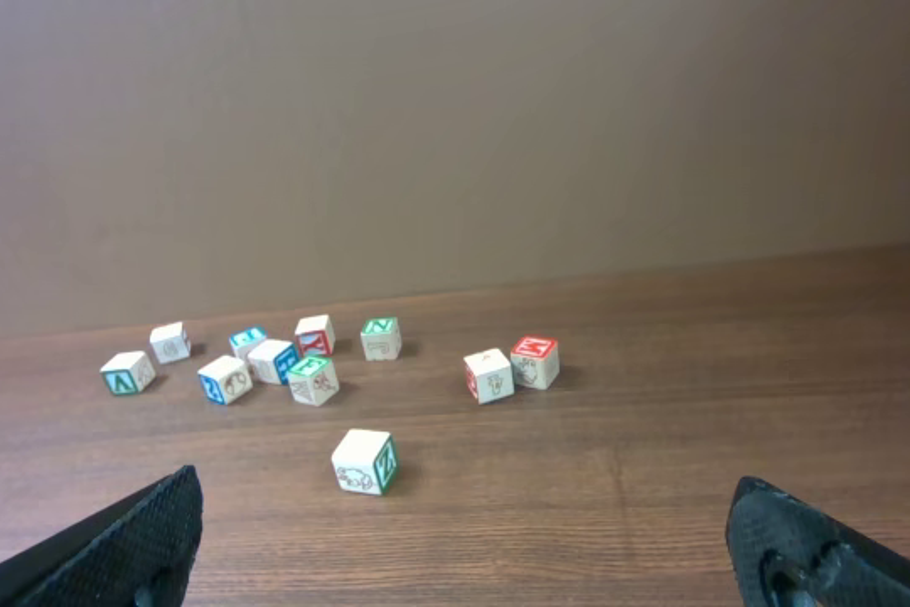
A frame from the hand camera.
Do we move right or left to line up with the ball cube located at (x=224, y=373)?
left

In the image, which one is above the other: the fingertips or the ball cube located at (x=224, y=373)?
the ball cube located at (x=224, y=373)

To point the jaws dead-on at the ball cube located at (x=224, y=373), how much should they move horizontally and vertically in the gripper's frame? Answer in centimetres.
left by 21.2cm; down by 18.4cm

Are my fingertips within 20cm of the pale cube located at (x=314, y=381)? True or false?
false

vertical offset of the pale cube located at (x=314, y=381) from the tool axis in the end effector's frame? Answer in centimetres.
down by 17.7cm

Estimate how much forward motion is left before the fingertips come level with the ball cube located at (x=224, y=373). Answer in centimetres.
33.4cm

